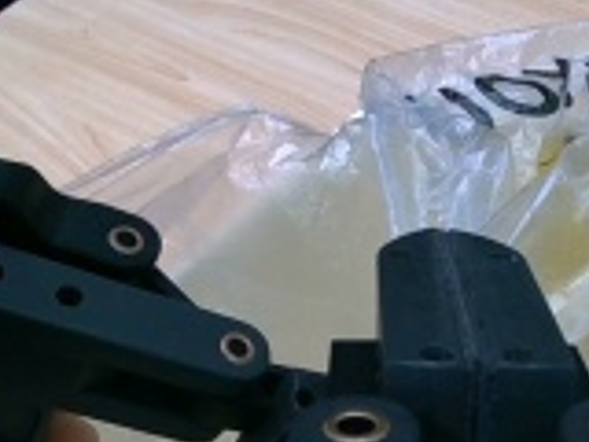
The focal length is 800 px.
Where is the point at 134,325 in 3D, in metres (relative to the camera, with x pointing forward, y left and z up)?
(0.090, 0.017, -0.012)

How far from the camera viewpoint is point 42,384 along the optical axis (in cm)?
9.1

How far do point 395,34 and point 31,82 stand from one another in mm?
224

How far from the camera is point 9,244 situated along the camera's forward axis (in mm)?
96

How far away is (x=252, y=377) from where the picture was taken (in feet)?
0.304

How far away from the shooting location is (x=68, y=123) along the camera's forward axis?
0.471 m

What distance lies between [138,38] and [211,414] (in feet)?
1.467

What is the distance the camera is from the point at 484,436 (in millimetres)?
93

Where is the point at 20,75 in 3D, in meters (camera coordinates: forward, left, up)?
(0.513, 0.167, 0.089)

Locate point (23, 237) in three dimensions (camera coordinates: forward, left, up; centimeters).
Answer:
(9.5, 3.1, -0.2)

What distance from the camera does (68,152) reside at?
455mm

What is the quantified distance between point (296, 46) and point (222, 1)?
0.076 m

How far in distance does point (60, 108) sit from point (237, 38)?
0.111 m

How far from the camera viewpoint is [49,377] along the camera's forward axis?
9.1 cm

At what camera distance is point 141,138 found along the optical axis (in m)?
0.448

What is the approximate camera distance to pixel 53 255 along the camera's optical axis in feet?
0.318
